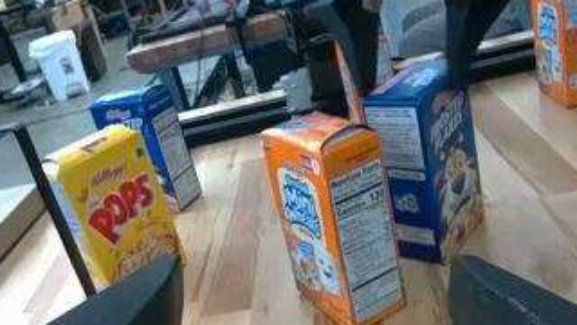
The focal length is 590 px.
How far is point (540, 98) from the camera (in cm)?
62.5
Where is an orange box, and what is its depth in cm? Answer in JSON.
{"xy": [321, 150], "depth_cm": 31.6}
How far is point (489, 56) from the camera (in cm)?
74.3
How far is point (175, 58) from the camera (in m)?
1.781
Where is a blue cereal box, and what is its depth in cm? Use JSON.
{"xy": [141, 107], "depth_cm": 55.4}
